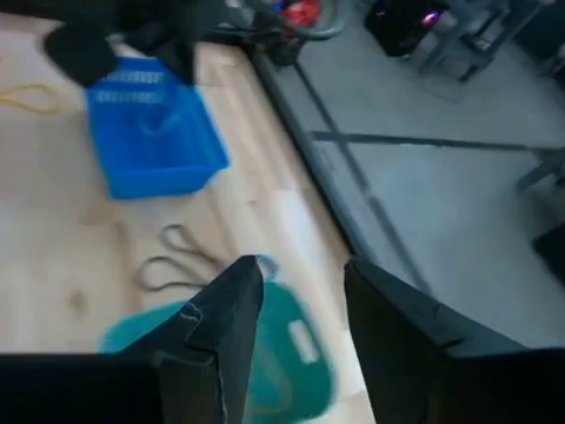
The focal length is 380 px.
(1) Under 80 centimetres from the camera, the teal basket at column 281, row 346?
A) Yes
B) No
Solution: A)
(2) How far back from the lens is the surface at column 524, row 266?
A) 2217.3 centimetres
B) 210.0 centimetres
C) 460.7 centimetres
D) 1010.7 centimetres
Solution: B)
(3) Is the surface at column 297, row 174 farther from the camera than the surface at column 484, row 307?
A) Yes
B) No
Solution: B)
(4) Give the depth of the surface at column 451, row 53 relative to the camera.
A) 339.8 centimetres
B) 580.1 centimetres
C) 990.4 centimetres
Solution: A)
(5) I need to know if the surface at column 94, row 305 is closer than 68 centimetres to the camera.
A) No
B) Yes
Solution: B)
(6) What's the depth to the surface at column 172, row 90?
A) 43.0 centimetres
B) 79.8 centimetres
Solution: A)
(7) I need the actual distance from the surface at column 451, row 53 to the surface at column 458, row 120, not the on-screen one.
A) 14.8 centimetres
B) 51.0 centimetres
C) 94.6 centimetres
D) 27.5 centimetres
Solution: C)
